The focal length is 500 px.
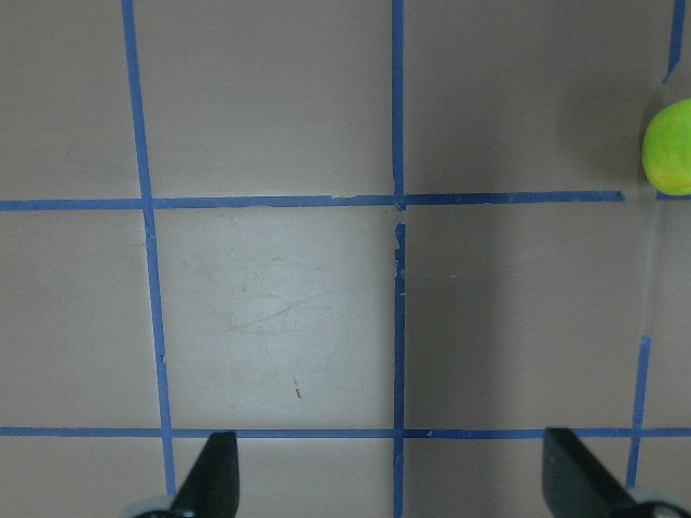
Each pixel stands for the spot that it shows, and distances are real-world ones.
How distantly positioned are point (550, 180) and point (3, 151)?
1.676ft

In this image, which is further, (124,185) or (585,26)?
(124,185)

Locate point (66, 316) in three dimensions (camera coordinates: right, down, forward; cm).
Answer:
(-28.1, 5.6, 49.9)

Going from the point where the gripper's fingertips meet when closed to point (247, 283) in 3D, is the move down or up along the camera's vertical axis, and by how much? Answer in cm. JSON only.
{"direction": "up", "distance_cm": 3.6}

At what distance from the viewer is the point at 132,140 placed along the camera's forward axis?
0.465 m

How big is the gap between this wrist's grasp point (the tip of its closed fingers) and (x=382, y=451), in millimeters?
384

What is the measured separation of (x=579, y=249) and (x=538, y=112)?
0.133 metres

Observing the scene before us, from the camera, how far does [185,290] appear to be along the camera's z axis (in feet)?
1.610

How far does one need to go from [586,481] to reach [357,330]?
1.243ft

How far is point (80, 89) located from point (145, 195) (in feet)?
0.363

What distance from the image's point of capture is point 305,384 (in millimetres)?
506

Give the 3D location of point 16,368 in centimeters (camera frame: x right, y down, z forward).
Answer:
(-34.0, 11.0, 51.1)

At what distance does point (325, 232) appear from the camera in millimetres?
476

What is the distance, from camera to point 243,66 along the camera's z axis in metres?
0.449

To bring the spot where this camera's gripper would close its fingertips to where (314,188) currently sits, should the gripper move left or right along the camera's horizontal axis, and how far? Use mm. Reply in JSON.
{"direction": "left", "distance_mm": 44}

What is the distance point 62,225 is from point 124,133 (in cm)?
11.0

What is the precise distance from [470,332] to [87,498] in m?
0.443

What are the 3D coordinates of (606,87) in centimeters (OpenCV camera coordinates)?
(22.9, -15.4, 44.3)

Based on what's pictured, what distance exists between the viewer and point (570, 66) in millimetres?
441

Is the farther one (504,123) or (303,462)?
(303,462)

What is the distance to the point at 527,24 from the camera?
43.6 centimetres

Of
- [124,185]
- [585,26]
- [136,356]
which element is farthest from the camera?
[136,356]

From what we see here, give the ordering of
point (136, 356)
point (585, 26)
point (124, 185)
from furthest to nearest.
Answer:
point (136, 356)
point (124, 185)
point (585, 26)

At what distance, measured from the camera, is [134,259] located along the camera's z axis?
486mm

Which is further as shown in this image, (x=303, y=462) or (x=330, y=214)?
(x=303, y=462)

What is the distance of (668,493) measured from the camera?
51.6 cm

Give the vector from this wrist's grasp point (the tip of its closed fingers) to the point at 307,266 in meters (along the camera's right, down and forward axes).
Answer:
(-0.052, -0.053, 0.322)
